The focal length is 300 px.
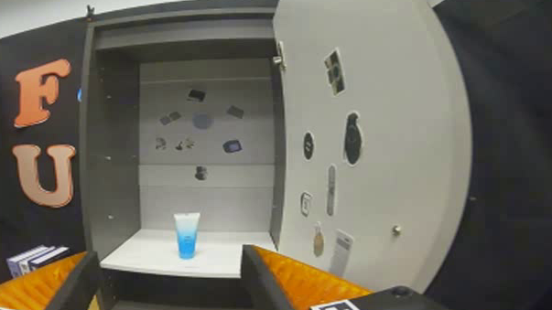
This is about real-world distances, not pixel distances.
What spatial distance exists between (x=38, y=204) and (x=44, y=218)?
2.66 inches

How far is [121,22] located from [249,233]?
727 mm

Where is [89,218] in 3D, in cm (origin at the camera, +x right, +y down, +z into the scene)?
(-36.5, 15.2, 50.5)

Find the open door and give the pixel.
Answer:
(364, 122)

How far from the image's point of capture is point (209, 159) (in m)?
0.842

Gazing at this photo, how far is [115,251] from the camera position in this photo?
63.1 centimetres

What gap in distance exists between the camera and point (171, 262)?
62.5cm

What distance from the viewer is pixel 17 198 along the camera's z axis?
2.812 feet

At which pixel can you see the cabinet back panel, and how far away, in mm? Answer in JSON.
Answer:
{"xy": [204, 127], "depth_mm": 836}

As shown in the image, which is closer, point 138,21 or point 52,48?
point 138,21

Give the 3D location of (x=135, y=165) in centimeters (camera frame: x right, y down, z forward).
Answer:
(-39.0, 3.4, 76.9)

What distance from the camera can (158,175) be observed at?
2.694ft

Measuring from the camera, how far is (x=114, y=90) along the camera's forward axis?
62.8cm

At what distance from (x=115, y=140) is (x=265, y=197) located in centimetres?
45.6

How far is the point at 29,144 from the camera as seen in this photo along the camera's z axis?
2.819 feet

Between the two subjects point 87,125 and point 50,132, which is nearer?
point 87,125

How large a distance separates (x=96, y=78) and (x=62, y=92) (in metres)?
0.538

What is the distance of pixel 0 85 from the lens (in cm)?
84.8
